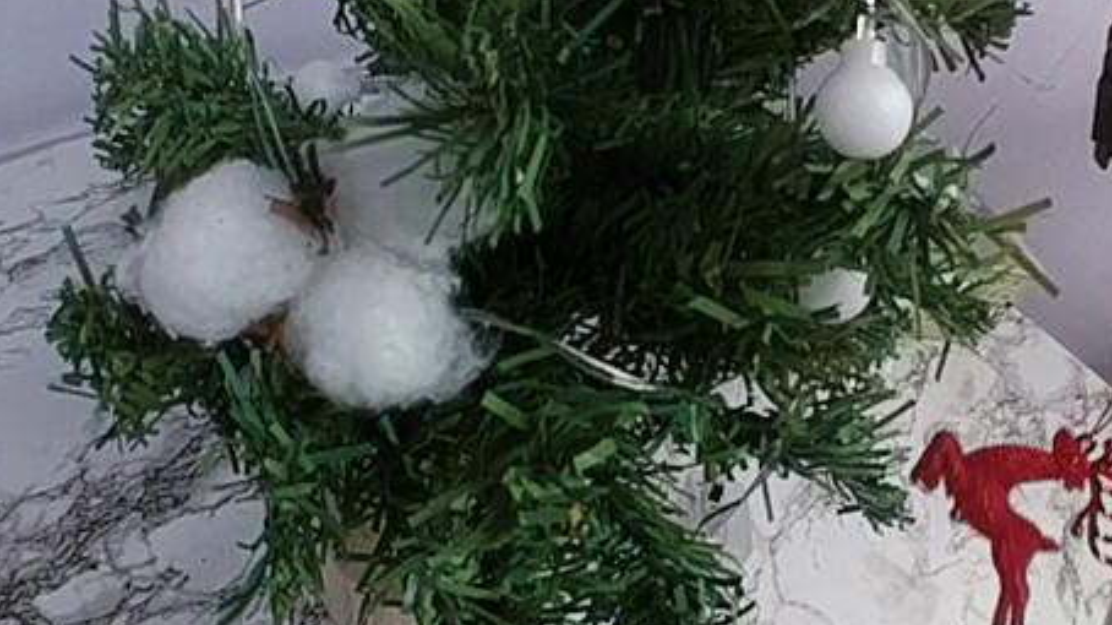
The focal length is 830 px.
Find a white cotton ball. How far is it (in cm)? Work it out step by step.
Location: (375, 334)
Edges: (345, 252), (411, 405)
Apparent size = sqrt((411 - 345)^2 + (405 - 252)^2) = 167 px
Actual size: about 2.9 cm
Depth = focal length * actual size / apparent size = 830 * 2.9 / 167 = 14.4 cm
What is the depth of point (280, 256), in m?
0.124
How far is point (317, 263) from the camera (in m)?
0.132
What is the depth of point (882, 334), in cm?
14.4
